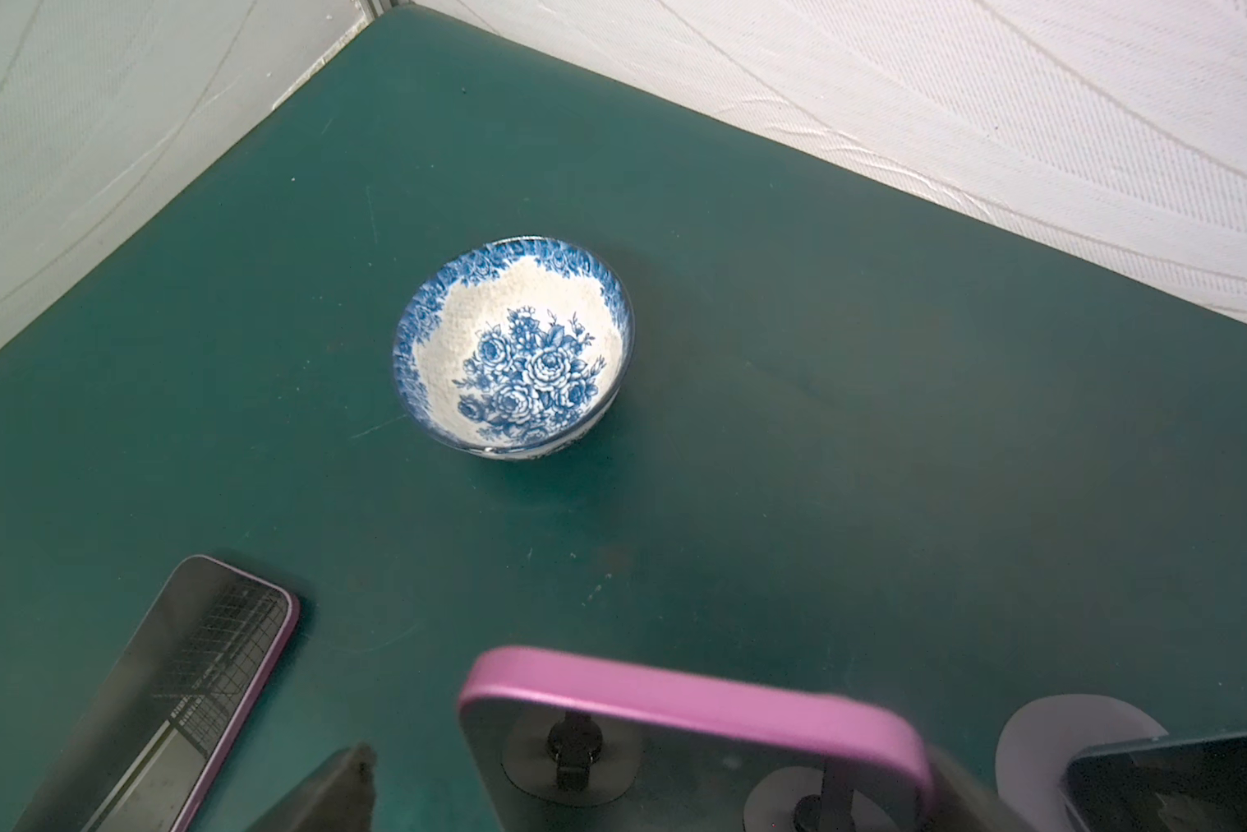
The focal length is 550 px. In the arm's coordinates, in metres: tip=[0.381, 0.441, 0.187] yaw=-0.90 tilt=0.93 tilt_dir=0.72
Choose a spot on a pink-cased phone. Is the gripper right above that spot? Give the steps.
Pink-cased phone: at (674, 799)
Spot straight below the gripper: (633, 778)
Gap right in the image: about 0.007 m
Gap up in the image: about -0.003 m
Image right, in the arm's axes = (cos(yaw), sin(yaw)) = (cos(-0.90), sin(-0.90)) = (0.622, -0.783)
Image up, in the arm's axes = (-sin(yaw), cos(yaw)) = (0.783, 0.622)
Move = gap right * image right + gap up * image up = 0.007 * (0.622, -0.783) + (-0.003) * (0.783, 0.622) = (0.002, -0.007) m
Target = tip + move = (0.381, 0.441) + (0.002, -0.007) = (0.383, 0.434) m
Length of the move = sqrt(0.002^2 + (-0.007)^2) = 0.007 m
Lined up (within 0.02 m)? 0.007 < 0.02, so yes
